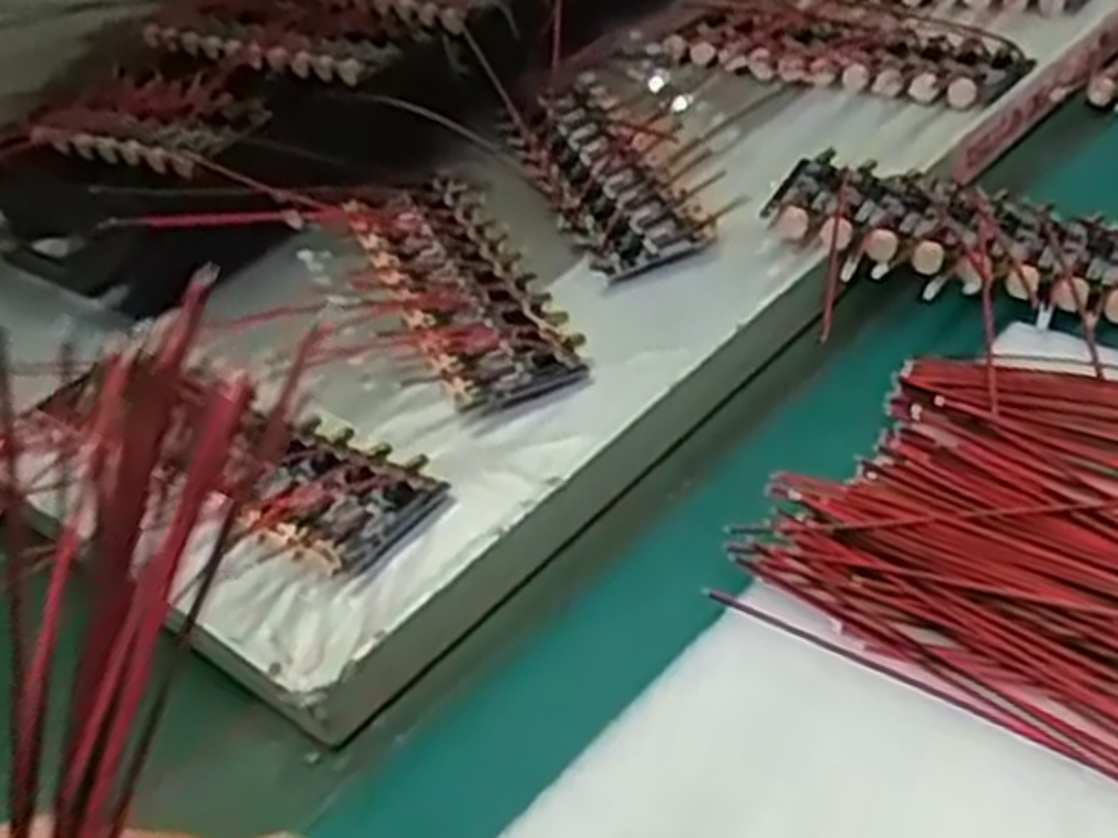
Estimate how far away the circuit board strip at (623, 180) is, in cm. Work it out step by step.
Edge pixels: (560, 91), (673, 262)
True span ~ 7.9 cm
Span in pixels = sqrt((673 - 560)**2 + (262 - 91)**2) = 205 px
Focal length ~ 1310 px
Distance from the camera = focal length * true span / span in pixels = 1310 * 7.9 / 205 = 50.5 cm
